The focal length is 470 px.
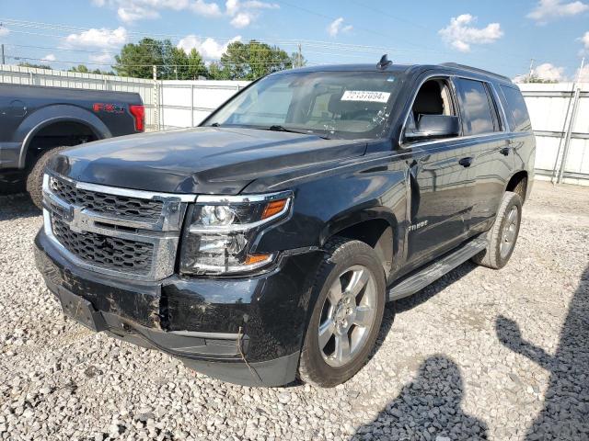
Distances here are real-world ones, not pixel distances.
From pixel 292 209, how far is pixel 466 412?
160cm

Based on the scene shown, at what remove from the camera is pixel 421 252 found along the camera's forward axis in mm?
3527

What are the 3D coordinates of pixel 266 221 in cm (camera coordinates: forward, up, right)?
(212, -1, -13)

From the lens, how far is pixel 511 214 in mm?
5160

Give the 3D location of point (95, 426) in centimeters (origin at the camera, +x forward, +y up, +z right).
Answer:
(241, -106, -102)

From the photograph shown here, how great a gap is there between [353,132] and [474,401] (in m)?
1.84

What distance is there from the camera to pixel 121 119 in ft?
20.6

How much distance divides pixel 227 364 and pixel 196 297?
14.9 inches

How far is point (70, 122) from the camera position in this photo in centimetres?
599

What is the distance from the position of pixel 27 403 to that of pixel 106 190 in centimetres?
130

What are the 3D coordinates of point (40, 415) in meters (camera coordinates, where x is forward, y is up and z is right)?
(2.47, -1.03, -1.33)

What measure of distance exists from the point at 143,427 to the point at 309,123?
2232mm

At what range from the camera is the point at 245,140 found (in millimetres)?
2955

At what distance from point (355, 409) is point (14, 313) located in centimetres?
263

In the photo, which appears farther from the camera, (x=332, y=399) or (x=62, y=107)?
(x=62, y=107)

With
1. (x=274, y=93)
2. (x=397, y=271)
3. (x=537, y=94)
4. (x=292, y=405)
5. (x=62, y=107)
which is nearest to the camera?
(x=292, y=405)

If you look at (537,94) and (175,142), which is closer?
(175,142)

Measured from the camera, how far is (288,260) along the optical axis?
2178 mm

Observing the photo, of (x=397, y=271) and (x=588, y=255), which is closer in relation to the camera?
(x=397, y=271)

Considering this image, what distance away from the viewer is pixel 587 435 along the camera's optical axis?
2539 mm

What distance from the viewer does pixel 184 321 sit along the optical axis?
2.12 m

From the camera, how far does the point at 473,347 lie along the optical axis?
3.43m

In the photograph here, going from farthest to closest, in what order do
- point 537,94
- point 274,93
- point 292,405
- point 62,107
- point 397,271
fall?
point 537,94 > point 62,107 > point 274,93 > point 397,271 > point 292,405
